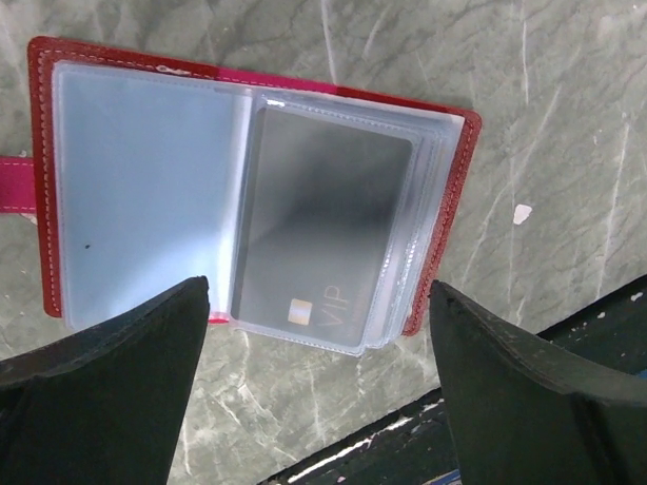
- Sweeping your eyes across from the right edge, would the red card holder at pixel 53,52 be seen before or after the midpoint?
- After
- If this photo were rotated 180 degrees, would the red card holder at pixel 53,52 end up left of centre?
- No
